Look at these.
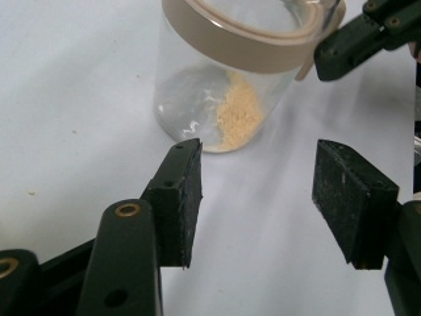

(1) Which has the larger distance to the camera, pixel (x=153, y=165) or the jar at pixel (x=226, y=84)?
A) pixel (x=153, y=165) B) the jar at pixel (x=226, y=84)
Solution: A)
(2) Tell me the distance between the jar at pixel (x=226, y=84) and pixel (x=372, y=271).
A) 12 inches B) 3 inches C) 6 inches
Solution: C)
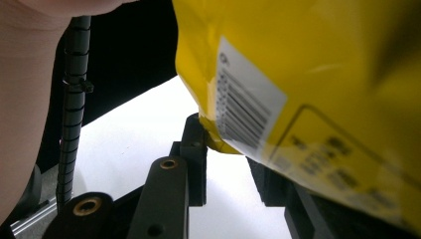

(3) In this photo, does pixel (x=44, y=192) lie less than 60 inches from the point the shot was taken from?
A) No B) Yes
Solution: B)
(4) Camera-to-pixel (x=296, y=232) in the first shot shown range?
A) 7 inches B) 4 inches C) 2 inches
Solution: A)
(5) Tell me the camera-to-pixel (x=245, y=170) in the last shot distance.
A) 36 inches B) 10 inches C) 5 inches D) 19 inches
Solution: B)
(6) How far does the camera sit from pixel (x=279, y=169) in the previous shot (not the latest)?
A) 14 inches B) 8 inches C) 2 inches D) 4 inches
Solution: B)
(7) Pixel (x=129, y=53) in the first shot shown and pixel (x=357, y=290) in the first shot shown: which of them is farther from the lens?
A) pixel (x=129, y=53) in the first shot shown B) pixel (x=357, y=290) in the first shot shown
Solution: A)
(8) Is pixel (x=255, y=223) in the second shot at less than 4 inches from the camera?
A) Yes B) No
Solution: B)
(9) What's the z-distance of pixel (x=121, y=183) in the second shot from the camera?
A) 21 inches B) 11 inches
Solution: B)
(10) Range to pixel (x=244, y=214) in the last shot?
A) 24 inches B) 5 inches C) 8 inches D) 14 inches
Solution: C)
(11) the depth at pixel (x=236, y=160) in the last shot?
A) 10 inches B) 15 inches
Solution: A)
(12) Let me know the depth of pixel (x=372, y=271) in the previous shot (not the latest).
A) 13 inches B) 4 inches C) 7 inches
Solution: C)
